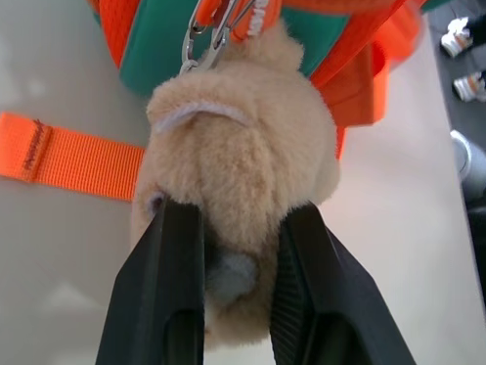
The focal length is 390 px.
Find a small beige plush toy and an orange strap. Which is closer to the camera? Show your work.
Small beige plush toy: at (242, 148), depth ≈ 7.3 cm
Orange strap: at (30, 151), depth ≈ 14.1 cm
Compare the depths: 7.3 < 14.1
Closer: small beige plush toy
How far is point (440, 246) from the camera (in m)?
0.194
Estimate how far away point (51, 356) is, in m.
0.124
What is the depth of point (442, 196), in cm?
20.5
